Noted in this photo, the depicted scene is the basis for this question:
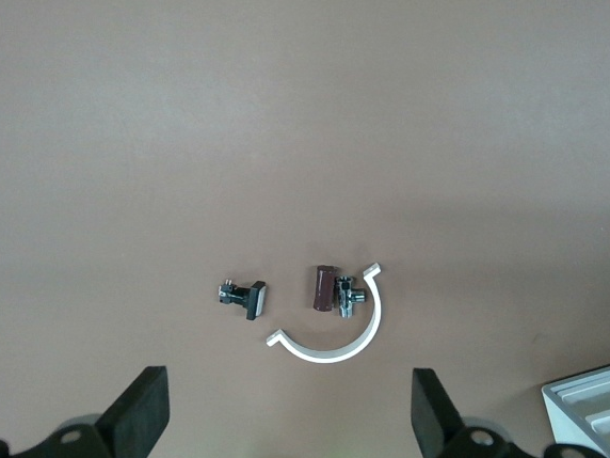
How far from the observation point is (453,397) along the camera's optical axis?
632mm

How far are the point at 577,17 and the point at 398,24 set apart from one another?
0.763 ft

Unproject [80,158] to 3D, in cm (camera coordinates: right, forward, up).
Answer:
(-31.4, 58.6, 9.9)

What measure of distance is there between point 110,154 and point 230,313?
0.284m

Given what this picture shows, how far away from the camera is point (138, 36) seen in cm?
55.4

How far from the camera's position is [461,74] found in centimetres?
54.6

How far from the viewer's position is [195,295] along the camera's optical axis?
0.617 metres

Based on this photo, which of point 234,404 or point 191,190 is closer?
point 191,190

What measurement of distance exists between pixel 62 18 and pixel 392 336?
63.4 centimetres

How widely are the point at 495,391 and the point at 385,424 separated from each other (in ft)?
0.587

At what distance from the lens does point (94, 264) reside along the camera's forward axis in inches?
24.18

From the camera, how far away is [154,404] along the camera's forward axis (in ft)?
0.457

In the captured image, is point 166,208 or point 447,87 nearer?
point 447,87

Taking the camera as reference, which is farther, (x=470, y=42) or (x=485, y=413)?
(x=485, y=413)

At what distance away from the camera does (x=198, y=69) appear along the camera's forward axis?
0.559m

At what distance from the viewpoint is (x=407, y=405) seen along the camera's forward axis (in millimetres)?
637

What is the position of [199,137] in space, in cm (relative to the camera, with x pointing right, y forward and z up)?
(-14.4, 57.5, 12.6)

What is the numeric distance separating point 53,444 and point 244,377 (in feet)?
1.849

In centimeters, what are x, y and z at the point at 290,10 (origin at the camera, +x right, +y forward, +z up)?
(-1.8, 54.0, 28.5)

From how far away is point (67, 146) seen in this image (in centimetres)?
58.4

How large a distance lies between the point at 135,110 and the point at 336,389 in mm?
501
